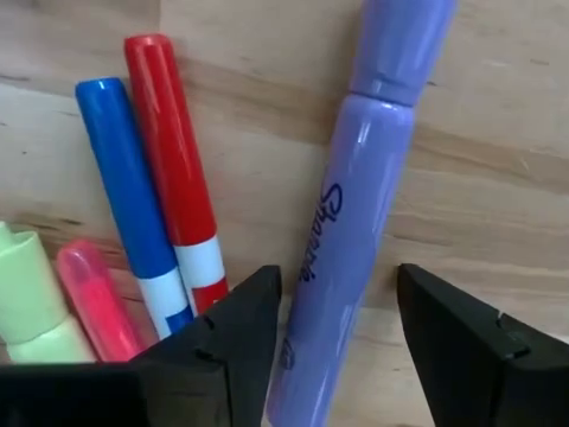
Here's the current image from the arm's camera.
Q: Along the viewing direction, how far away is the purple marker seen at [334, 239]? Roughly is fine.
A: 4 inches.
